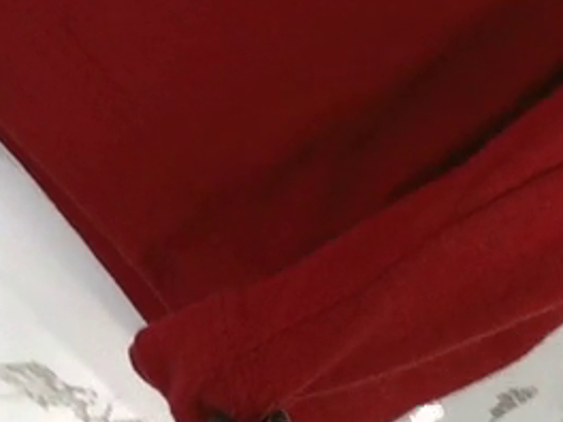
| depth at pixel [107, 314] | 209 mm |
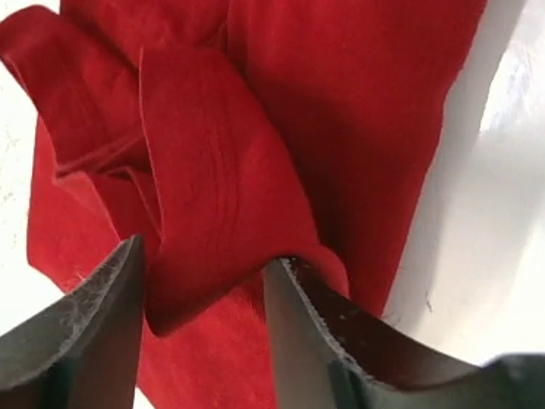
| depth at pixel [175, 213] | 146 mm |
